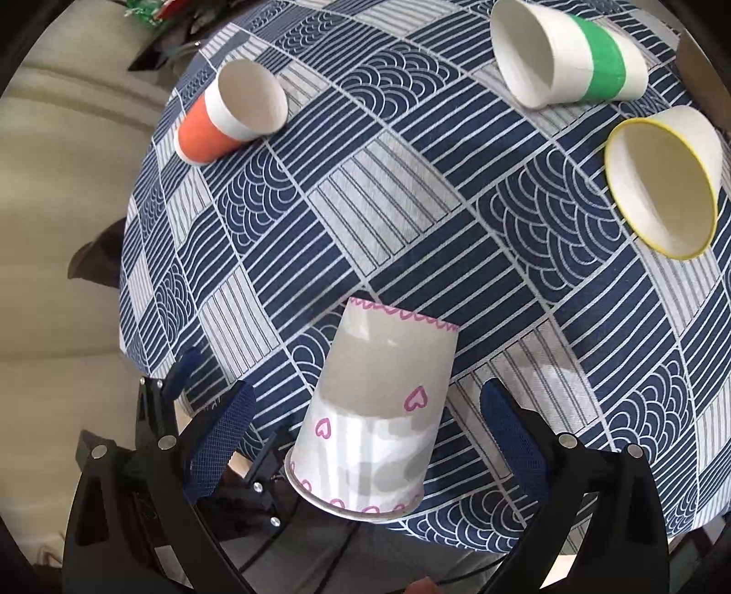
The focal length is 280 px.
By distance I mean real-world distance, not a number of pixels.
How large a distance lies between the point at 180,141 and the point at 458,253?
242 mm

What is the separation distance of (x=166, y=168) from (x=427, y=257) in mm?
352

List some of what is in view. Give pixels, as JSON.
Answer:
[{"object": "yellow-rimmed cup", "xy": [662, 182]}]

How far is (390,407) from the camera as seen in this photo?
0.332 ft

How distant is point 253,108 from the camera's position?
16.8 centimetres

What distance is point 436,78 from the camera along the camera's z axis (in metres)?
0.146

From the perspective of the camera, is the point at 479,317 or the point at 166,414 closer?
the point at 479,317

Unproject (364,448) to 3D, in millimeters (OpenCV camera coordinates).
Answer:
(0, 57, 100)

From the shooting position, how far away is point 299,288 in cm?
18.5

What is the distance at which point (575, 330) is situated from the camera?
0.121 metres

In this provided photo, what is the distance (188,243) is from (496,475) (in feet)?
1.054

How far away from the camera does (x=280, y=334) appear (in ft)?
0.628

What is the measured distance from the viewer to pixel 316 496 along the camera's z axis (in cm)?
10.0

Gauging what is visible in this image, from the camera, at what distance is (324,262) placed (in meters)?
0.178

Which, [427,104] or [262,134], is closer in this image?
[427,104]

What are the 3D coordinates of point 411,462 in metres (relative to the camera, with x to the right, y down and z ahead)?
(0.020, 0.067, 0.104)

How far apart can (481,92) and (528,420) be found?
189 millimetres

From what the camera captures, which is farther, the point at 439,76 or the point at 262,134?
the point at 262,134
